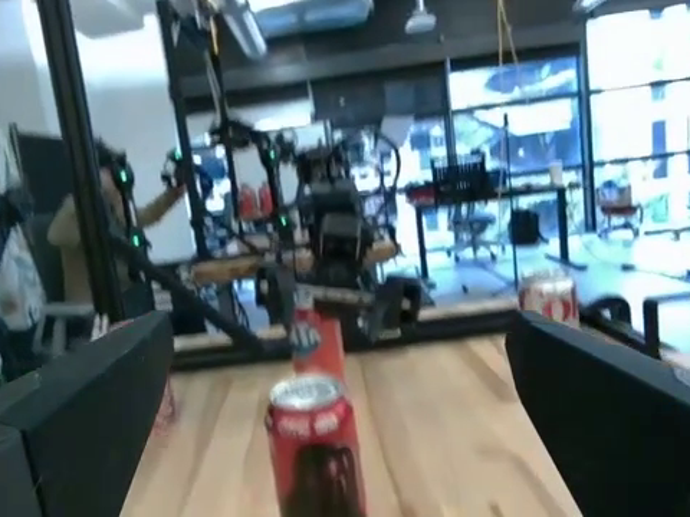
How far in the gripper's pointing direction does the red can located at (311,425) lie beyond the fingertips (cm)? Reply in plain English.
Along the gripper's pointing direction, the red can located at (311,425) lies ahead of the fingertips by 15.8cm.
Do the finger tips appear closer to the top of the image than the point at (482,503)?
Yes.
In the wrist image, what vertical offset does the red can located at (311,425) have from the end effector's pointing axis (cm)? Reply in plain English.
The tool-frame vertical offset from the gripper line to the red can located at (311,425) comes out to 16.3cm down.
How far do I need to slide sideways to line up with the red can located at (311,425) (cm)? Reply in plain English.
Measured sideways from the fingers, the position of the red can located at (311,425) is 0.9cm to the left.
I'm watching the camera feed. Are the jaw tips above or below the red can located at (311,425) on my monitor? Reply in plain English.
The jaw tips appear above the red can located at (311,425) in the picture.
